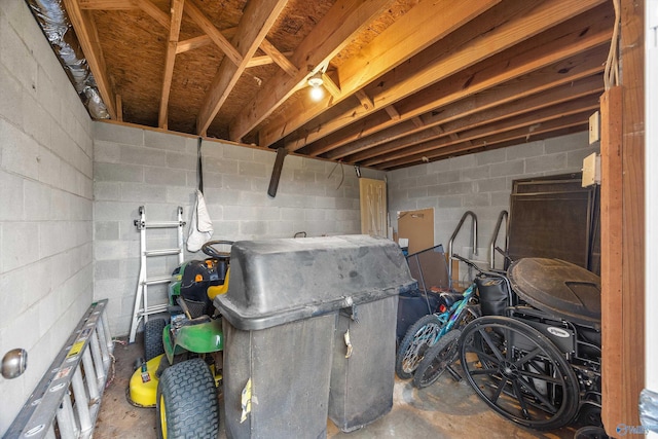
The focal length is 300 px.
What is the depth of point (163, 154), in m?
2.94
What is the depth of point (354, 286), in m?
1.46
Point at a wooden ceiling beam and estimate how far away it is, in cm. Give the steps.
Position in the image: (478, 79)
Endpoints: (308, 153), (608, 36)
Size in pixels = √((608 - 308)² + (153 - 36)²) = 322 px
Actual size ≈ 220.1 cm
Distance from the camera = focal length × actual size / size in pixels = 300 × 220.1 / 322 = 205.1 cm
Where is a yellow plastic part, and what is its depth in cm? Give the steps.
Position in the image: (145, 387)
Endpoints: (139, 405), (158, 355)
Size in pixels = √((158 - 139)² + (405 - 355)²) = 53 px
Actual size ≈ 33.8 cm
Distance from the camera = focal length × actual size / size in pixels = 300 × 33.8 / 53 = 191.3 cm
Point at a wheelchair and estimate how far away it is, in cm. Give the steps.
Position in the image: (537, 344)
Endpoints: (531, 258), (543, 429)
Size in pixels = √((543 - 531)² + (429 - 258)²) = 171 px
Actual size ≈ 101.8 cm
Distance from the camera = focal length × actual size / size in pixels = 300 × 101.8 / 171 = 178.6 cm
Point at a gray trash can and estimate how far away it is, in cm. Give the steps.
Position in the image: (364, 365)
Endpoints: (351, 431), (385, 293)
Size in pixels = √((385 - 351)² + (431 - 293)²) = 142 px
Actual size ≈ 73.4 cm
Distance from the camera = focal length × actual size / size in pixels = 300 × 73.4 / 142 = 155.1 cm
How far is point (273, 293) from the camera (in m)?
1.27
